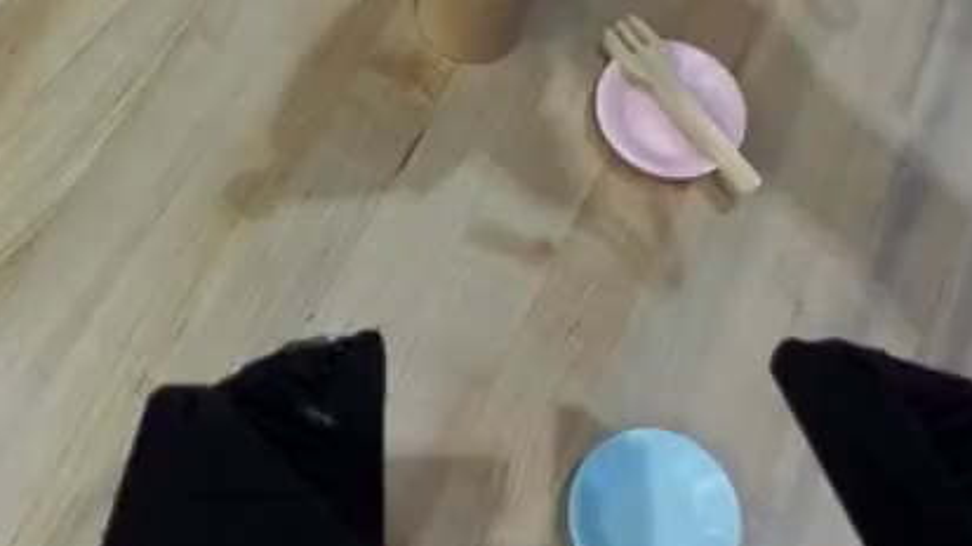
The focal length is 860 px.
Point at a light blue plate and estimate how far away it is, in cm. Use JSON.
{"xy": [655, 511], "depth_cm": 39.6}
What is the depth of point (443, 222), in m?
0.433
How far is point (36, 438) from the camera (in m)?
0.392
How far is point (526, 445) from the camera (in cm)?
40.4
